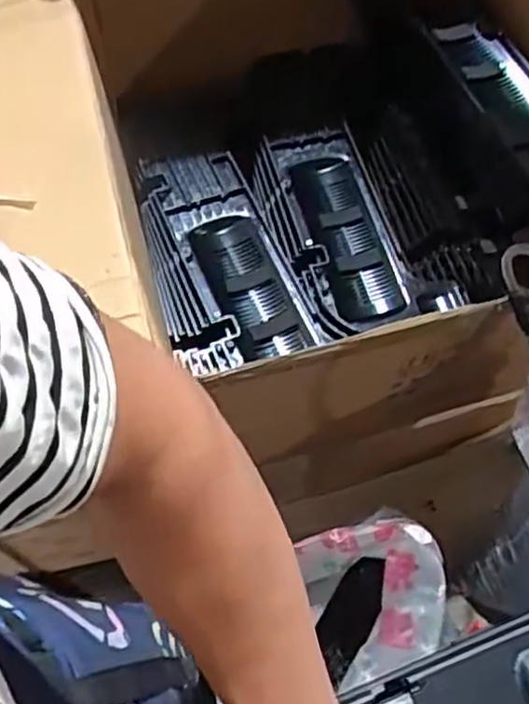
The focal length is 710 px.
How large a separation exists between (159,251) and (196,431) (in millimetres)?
628

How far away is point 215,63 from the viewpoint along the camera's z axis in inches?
45.20

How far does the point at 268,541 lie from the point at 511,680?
9.03 inches

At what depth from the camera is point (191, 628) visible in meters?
0.345

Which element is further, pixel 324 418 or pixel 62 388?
pixel 324 418

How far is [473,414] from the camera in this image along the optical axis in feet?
3.456

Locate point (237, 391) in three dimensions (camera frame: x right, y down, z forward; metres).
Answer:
(-0.024, 0.035, 0.638)

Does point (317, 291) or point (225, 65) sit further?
point (225, 65)

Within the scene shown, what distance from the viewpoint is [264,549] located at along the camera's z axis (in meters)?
0.352

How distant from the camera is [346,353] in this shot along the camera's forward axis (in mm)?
629

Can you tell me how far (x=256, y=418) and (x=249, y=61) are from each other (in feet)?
2.373

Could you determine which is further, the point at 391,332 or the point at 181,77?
the point at 181,77

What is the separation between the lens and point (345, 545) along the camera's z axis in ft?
2.248

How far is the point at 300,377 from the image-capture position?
643mm

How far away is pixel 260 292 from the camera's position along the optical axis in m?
0.876

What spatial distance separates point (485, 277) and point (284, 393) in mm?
346

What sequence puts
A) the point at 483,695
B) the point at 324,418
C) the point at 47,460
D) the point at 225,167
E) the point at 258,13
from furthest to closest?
the point at 258,13
the point at 225,167
the point at 324,418
the point at 483,695
the point at 47,460

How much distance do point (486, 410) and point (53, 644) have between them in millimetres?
727

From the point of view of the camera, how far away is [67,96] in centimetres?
71.8

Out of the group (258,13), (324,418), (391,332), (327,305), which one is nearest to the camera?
(391,332)

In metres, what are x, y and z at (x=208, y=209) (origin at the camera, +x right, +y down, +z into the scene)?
(-0.074, -0.188, 0.936)

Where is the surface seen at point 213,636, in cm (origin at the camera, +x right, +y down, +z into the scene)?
(-2.4, 13.6, 34.8)

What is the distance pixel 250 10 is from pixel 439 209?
17.57 inches
